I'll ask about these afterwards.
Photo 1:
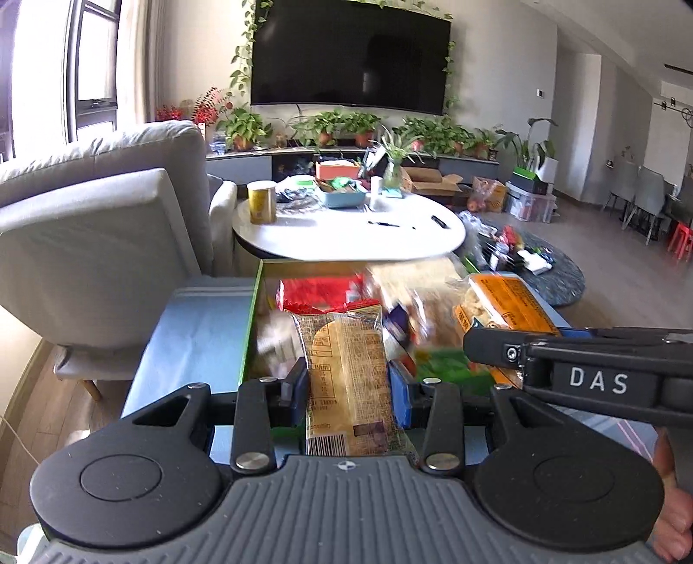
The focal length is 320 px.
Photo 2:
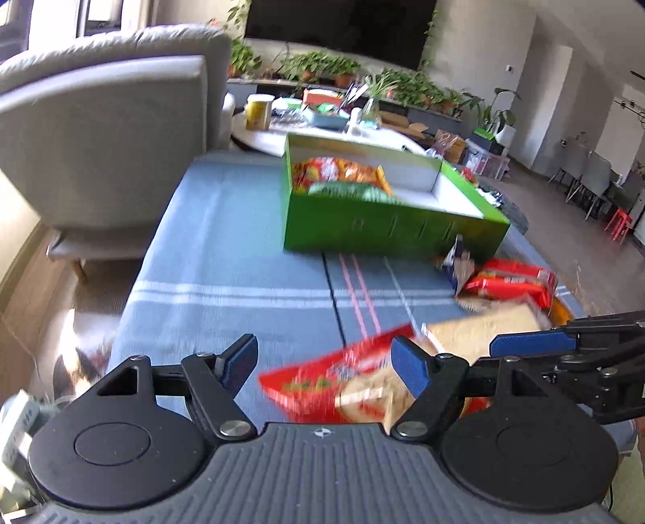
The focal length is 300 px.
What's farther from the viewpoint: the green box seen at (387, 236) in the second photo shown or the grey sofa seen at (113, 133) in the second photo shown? The grey sofa
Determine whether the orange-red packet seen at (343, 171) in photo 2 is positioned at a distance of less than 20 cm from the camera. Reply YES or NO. NO
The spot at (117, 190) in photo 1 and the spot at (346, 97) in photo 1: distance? About 220.5 cm
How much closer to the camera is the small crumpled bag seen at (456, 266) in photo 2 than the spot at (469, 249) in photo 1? 62.3 cm
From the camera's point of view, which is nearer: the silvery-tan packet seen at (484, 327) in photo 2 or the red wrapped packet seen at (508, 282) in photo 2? The silvery-tan packet
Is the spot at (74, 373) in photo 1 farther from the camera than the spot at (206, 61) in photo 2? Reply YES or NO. YES
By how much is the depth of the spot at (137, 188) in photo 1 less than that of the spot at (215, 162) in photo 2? 7.2 cm
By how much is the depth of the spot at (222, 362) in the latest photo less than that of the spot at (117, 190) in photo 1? 24.7 cm
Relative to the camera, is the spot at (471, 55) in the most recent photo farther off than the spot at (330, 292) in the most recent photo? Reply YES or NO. YES
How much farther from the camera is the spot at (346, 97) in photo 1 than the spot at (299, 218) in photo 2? 182.7 cm
